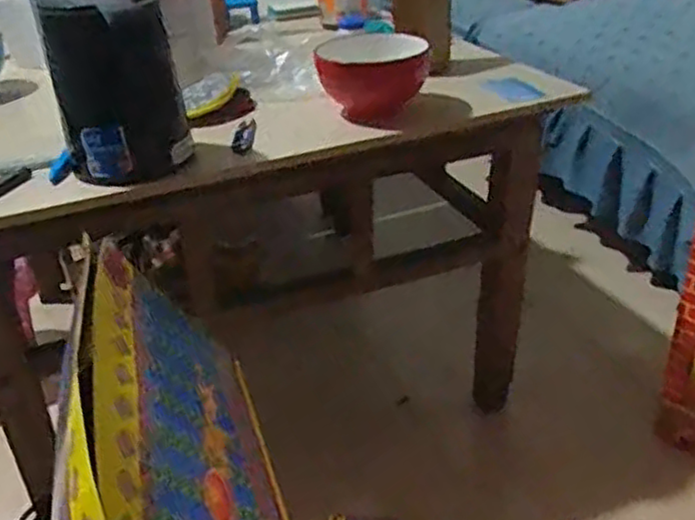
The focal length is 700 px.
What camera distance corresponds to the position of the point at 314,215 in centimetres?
86.6

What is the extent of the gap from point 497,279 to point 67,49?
651 millimetres

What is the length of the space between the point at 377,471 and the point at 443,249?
1.154 ft

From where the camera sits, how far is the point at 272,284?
2.949 feet

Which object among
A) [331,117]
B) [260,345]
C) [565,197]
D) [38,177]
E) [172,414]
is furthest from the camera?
[565,197]

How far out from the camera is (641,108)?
1.27 m

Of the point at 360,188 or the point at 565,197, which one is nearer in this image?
the point at 360,188

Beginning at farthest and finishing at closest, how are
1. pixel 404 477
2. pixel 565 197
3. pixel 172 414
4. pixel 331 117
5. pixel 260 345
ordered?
pixel 565 197 → pixel 404 477 → pixel 260 345 → pixel 331 117 → pixel 172 414

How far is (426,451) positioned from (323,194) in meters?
0.48

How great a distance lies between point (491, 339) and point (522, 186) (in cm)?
26.1

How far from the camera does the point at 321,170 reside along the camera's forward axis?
83.4 centimetres

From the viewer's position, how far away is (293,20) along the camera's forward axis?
52.89 inches

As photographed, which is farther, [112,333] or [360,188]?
[360,188]

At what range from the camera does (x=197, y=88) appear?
0.88 meters

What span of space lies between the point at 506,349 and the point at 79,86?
713 millimetres

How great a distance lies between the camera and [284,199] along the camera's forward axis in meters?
0.84

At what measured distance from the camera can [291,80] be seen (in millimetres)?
922

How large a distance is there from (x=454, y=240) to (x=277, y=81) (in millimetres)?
320

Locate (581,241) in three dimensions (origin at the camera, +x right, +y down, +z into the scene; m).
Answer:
(0.568, -0.045, 1.701)

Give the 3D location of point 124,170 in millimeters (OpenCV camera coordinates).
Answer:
(-228, -92, 717)

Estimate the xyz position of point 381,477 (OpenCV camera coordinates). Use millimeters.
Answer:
(50, 325, 1043)

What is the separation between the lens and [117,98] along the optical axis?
0.72 metres

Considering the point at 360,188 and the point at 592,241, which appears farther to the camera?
the point at 592,241
